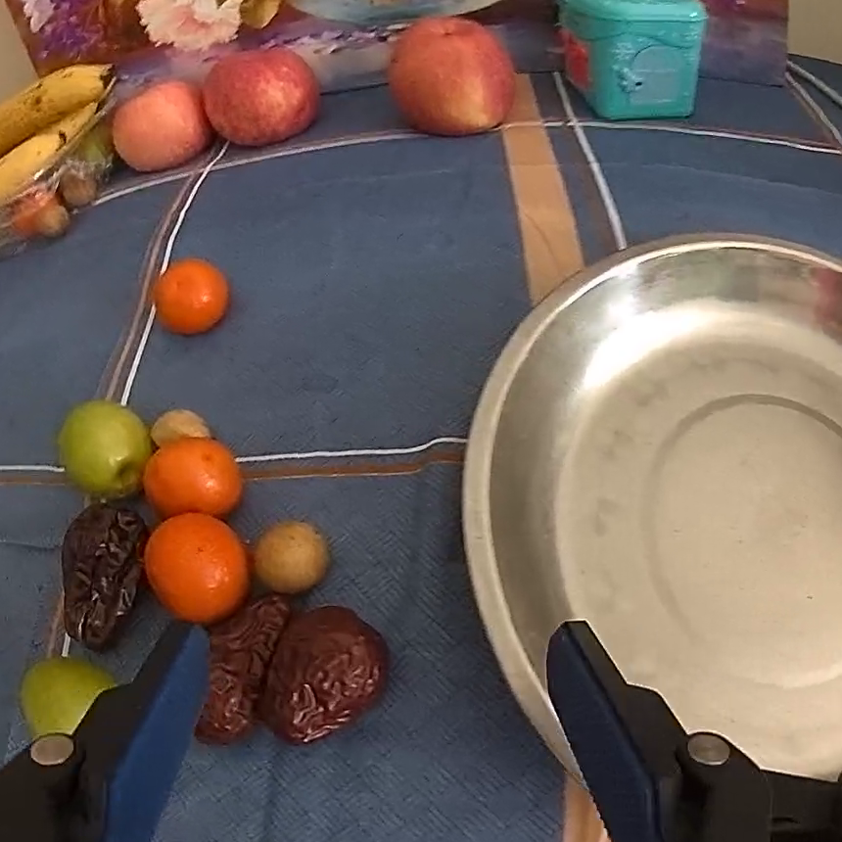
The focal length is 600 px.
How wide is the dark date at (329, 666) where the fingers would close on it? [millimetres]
Roughly 32 millimetres
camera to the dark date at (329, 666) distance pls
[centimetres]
Roughly 16.1 centimetres
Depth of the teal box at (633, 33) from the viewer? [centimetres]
Roughly 24.0 centimetres
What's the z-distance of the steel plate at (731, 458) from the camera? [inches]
Roughly 7.5 inches
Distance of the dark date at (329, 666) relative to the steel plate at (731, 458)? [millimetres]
Roughly 157 millimetres
